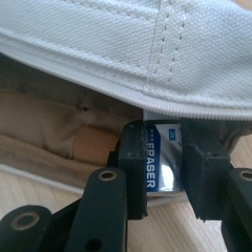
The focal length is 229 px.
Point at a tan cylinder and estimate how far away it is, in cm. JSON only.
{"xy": [91, 143], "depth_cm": 13.1}
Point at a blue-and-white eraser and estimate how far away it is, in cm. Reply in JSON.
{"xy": [163, 162], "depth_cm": 9.4}
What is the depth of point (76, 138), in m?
0.134
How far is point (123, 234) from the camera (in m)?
0.050
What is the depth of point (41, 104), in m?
0.154
